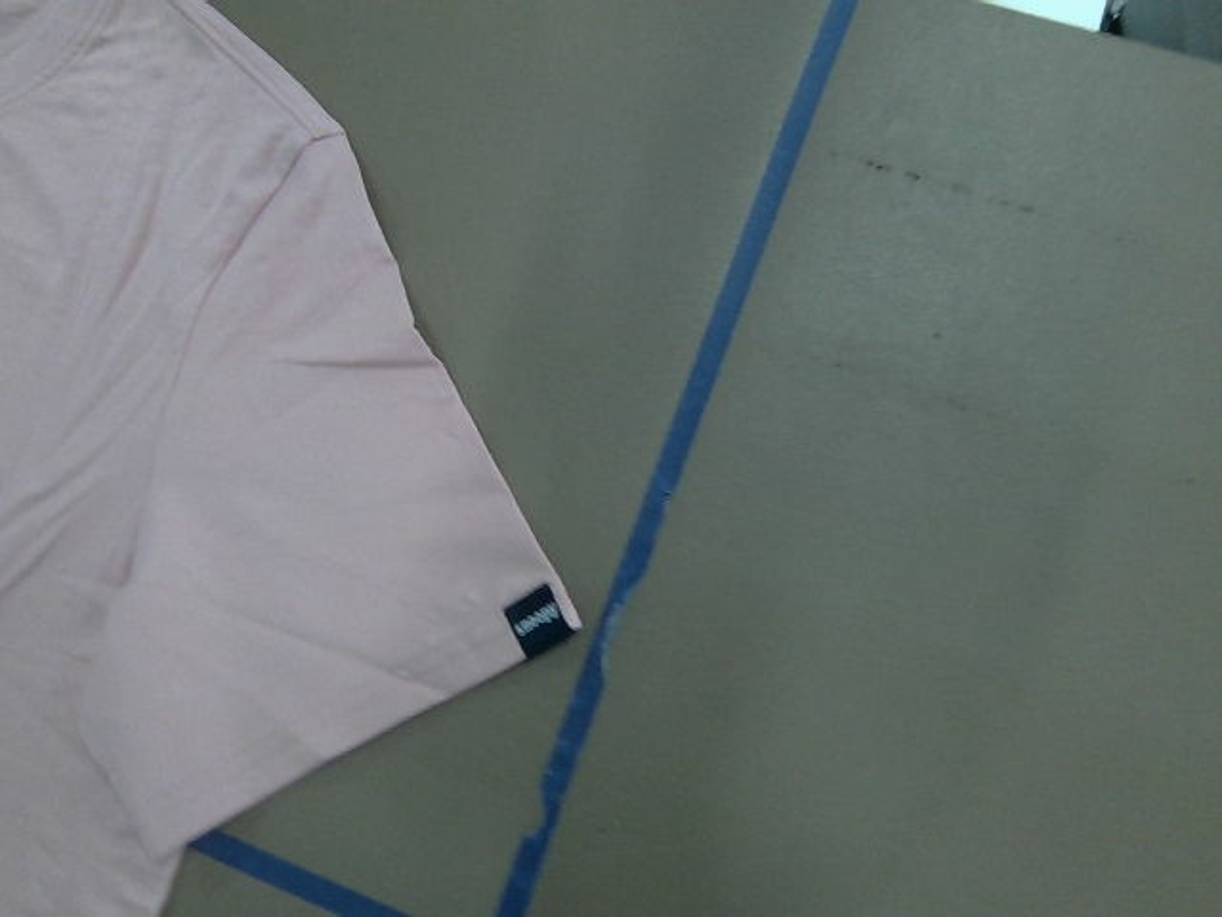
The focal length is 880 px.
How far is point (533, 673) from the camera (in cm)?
31.9
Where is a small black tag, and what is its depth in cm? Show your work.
Pixel: (539, 618)
Opposite edges: (525, 599), (551, 646)
Apparent span = √((551 - 525)² + (646 - 599)²) = 54 px
Physical span ≈ 1.9 cm
Depth = focal length × physical span / apparent span = 880 × 1.9 / 54 = 31.0 cm
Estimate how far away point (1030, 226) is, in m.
0.328
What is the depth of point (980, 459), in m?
0.316
